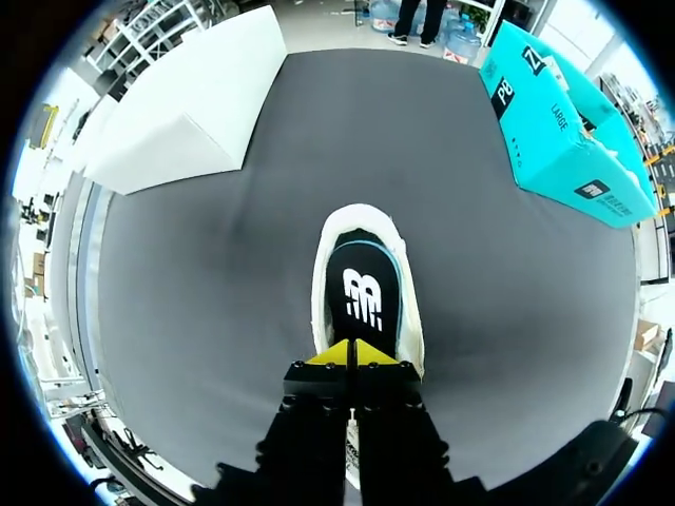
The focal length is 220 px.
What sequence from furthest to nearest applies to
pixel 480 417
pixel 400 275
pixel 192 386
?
pixel 192 386 → pixel 480 417 → pixel 400 275

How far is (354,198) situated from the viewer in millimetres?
252

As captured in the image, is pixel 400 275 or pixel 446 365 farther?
pixel 446 365

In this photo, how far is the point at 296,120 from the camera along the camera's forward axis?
0.27 meters

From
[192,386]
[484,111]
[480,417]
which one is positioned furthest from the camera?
[484,111]

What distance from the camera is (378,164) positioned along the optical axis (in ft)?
0.84

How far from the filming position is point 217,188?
26.3 cm

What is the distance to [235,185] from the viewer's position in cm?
26.2

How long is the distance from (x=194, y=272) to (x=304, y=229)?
0.568 feet

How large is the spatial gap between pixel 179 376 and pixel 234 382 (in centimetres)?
12.2

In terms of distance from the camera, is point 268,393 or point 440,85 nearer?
point 268,393

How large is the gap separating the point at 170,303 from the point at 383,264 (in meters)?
0.32

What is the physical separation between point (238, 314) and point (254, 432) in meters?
0.18

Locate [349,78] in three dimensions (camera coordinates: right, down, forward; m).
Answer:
(-0.006, -0.301, 0.278)

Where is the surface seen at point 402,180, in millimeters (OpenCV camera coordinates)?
(59, -95, 252)

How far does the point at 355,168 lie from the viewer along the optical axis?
25.6cm

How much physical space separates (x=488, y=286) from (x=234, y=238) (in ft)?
1.06

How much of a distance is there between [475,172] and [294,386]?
307mm

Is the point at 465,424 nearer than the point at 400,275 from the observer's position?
No

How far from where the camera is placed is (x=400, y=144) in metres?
0.26

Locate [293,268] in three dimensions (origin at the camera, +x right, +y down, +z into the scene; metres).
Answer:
(-0.068, 0.010, 0.246)

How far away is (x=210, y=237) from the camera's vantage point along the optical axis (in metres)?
0.26

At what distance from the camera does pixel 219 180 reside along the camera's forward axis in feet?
0.87
